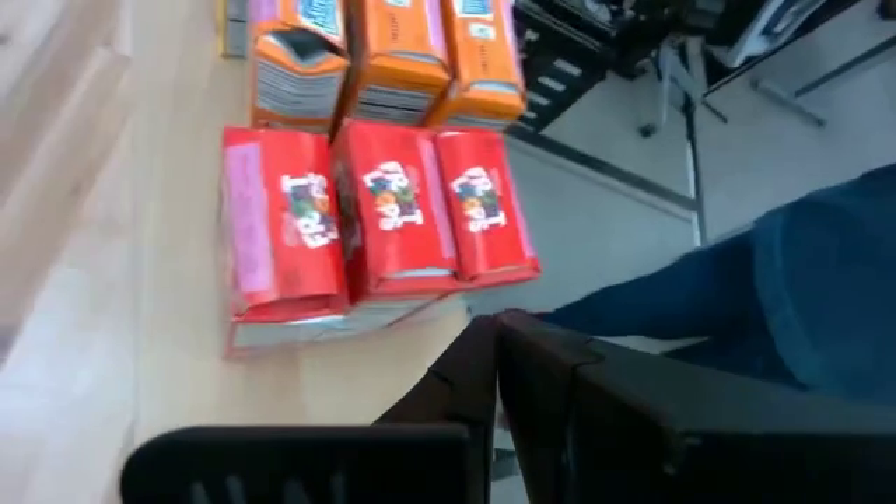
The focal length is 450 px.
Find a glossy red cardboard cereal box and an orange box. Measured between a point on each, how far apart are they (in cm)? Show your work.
Glossy red cardboard cereal box: at (277, 191), depth ≈ 16.3 cm
Orange box: at (399, 79), depth ≈ 20.8 cm
Offset in the image plane ≈ 7.0 cm
Depth offset = 20.8 - 16.3 = 4.5 cm
Straight-line distance = sqrt(offset in the image plane^2 + depth offset^2) = sqrt(7.0^2 + 4.5^2) = 8.3 cm
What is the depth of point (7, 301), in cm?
33.0
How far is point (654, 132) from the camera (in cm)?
220.7
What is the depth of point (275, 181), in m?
0.164
